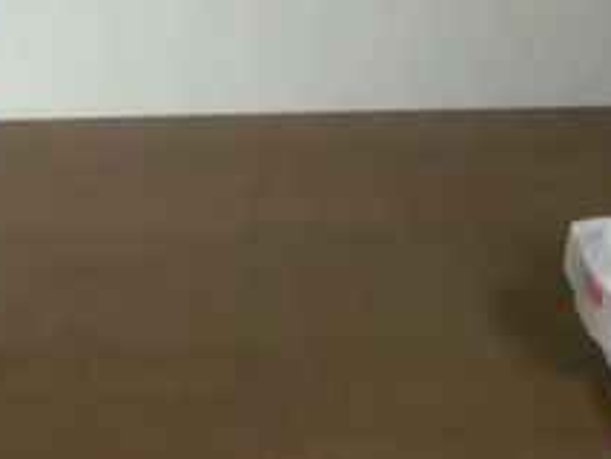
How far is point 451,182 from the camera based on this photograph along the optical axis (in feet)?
1.803

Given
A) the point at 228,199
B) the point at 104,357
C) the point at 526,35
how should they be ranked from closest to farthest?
the point at 104,357, the point at 228,199, the point at 526,35

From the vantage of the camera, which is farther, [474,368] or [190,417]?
[474,368]

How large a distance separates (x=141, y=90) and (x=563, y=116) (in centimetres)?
27.2

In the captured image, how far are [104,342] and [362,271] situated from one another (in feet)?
0.433

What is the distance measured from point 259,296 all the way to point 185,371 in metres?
0.064

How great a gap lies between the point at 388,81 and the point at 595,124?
0.422 feet

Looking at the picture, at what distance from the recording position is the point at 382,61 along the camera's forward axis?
0.620 metres

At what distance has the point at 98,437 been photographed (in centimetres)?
35.3

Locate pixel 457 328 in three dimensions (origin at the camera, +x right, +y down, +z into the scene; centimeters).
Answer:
(6.4, 4.3, 42.6)

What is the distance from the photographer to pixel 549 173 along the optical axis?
55.9 centimetres

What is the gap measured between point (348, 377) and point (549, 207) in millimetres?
186

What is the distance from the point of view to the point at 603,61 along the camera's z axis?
63.1 cm

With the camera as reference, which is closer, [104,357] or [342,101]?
[104,357]

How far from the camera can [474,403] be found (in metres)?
0.381

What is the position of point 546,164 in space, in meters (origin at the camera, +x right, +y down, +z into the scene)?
(0.135, -0.037, 0.570)

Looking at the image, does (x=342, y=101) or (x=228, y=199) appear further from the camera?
(x=342, y=101)

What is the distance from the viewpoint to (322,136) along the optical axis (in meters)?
0.601

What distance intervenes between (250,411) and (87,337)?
8.8 cm

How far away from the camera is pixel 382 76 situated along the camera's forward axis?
0.624m

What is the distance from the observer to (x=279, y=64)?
616mm

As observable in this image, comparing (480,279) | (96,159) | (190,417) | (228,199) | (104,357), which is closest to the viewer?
(190,417)

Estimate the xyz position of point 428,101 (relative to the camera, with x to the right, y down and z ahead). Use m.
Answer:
(0.078, -0.084, 0.636)
